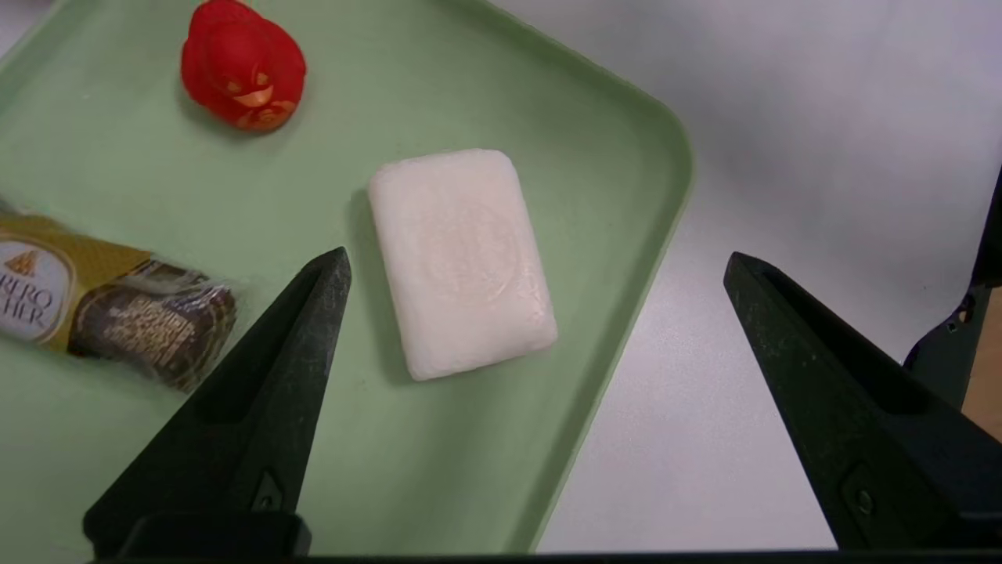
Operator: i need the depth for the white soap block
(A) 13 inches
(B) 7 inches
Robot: B
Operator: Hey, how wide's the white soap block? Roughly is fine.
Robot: 2 inches.
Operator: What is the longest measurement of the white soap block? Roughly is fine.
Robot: 3 inches.
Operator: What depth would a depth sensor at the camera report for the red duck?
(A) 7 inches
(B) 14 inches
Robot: A
